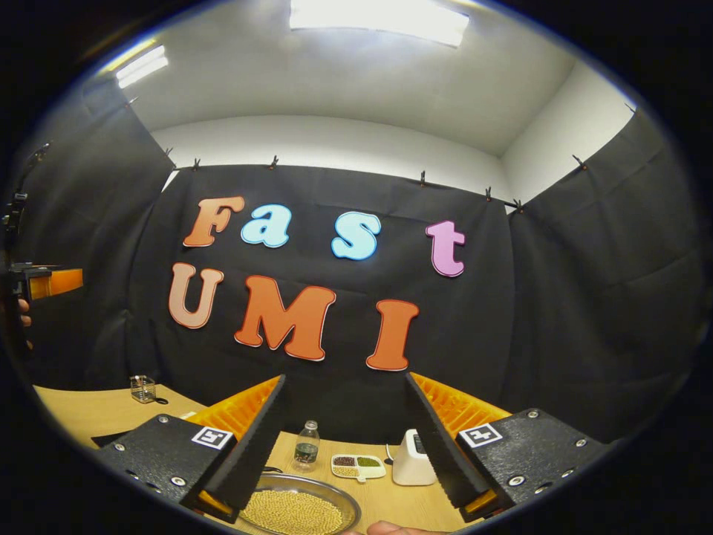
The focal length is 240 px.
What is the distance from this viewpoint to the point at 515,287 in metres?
0.909

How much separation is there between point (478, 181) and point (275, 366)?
211.4 centimetres

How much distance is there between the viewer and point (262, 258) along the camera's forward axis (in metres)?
0.923

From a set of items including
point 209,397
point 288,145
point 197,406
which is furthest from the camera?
point 288,145

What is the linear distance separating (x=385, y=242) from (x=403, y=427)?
0.871 metres

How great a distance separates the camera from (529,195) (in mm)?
1471

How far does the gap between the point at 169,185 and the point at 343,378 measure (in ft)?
5.004

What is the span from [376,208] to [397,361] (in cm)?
73.2

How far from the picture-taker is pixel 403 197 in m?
1.066

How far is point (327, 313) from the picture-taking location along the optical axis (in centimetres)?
86.1

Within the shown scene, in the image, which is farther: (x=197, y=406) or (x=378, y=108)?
(x=378, y=108)

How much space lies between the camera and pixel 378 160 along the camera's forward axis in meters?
1.718

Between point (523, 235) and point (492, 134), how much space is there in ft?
4.940

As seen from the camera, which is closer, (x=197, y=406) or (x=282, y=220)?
(x=197, y=406)

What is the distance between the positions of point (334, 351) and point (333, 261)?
39.2 cm

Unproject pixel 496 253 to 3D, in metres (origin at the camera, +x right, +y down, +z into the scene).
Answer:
(0.651, -0.076, 0.968)

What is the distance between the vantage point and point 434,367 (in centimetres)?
81.0

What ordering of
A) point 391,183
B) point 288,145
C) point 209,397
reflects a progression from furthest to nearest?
point 288,145 → point 391,183 → point 209,397

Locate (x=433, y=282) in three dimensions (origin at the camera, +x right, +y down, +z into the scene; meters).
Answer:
(0.311, 0.068, 0.923)

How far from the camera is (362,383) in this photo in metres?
0.784

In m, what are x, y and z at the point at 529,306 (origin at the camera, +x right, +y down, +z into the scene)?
(0.748, 0.183, 0.814)

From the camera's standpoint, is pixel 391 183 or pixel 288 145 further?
pixel 288 145

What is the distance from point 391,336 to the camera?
2.778ft
